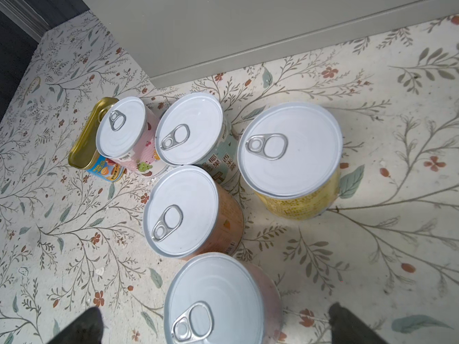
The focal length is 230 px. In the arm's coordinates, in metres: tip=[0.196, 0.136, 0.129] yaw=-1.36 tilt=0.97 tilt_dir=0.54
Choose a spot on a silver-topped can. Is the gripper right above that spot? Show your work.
Silver-topped can: pixel (192, 214)
Going straight down, the gripper lands at: (256, 313)
Error right in the image ~ -0.048 m
Error up in the image ~ 0.068 m
Image right, in the arm's axes = (cos(yaw), sin(yaw)) = (cos(-1.36), sin(-1.36)) = (0.209, -0.978)
Image up, in the arm's axes = (-sin(yaw), cos(yaw)) = (0.978, 0.209)
Move = error right * image right + error up * image up = -0.048 * (0.209, -0.978) + 0.068 * (0.978, 0.209) = (0.056, 0.061) m
Target = tip + move = (0.196, 0.136) + (0.056, 0.061) = (0.252, 0.197) m
Length of the move = sqrt(0.056**2 + 0.061**2) = 0.083 m
Lined up (within 0.02 m)? 0.083 >= 0.02, so no
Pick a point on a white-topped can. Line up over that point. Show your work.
White-topped can: pixel (221, 306)
Going straight down, the gripper lands at: (256, 313)
Error right in the image ~ -0.024 m
Error up in the image ~ 0.004 m
Image right, in the arm's axes = (cos(yaw), sin(yaw)) = (cos(-1.36), sin(-1.36)) = (0.209, -0.978)
Image up, in the arm's axes = (-sin(yaw), cos(yaw)) = (0.978, 0.209)
Move = error right * image right + error up * image up = -0.024 * (0.209, -0.978) + 0.004 * (0.978, 0.209) = (-0.001, 0.024) m
Target = tip + move = (0.196, 0.136) + (-0.001, 0.024) = (0.195, 0.160) m
Length of the move = sqrt((-0.001)**2 + 0.024**2) = 0.024 m
Lined up to begin with (within 0.02 m)? 0.024 >= 0.02, so no
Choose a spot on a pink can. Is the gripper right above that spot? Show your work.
Pink can: pixel (127, 127)
Going straight down, the gripper lands at: (256, 313)
Error right in the image ~ -0.136 m
Error up in the image ~ 0.176 m
Image right, in the arm's axes = (cos(yaw), sin(yaw)) = (cos(-1.36), sin(-1.36)) = (0.209, -0.978)
Image up, in the arm's axes = (-sin(yaw), cos(yaw)) = (0.978, 0.209)
Move = error right * image right + error up * image up = -0.136 * (0.209, -0.978) + 0.176 * (0.978, 0.209) = (0.144, 0.170) m
Target = tip + move = (0.196, 0.136) + (0.144, 0.170) = (0.340, 0.306) m
Length of the move = sqrt(0.144**2 + 0.170**2) = 0.223 m
Lined up (within 0.02 m)? 0.223 >= 0.02, so no
